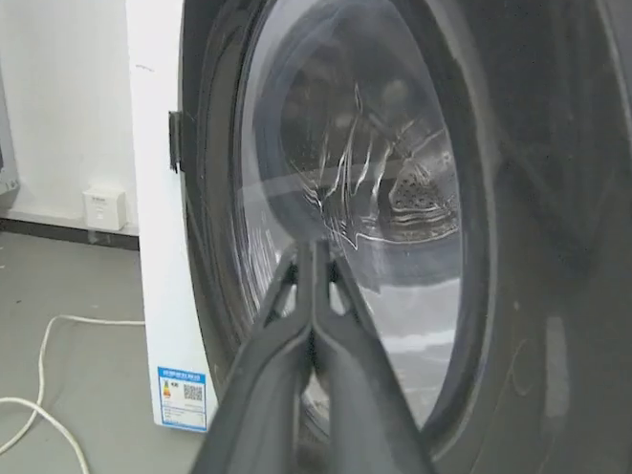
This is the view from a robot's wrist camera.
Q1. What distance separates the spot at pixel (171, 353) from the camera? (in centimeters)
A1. 61.6cm.

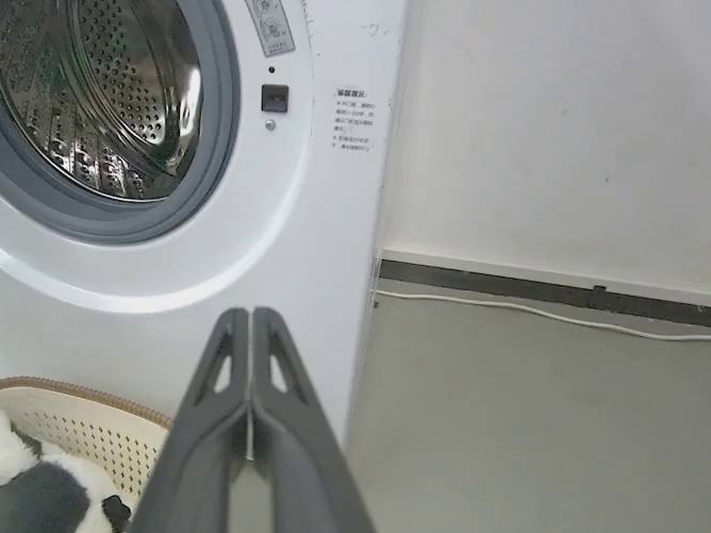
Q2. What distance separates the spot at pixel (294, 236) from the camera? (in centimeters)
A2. 49.3cm.

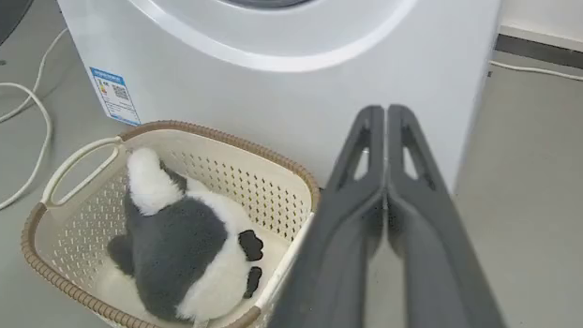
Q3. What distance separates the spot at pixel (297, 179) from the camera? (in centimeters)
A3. 59.9cm.

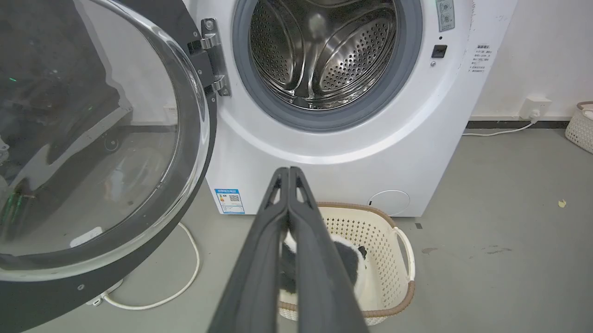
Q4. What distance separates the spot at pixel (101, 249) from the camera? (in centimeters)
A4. 25.2cm.

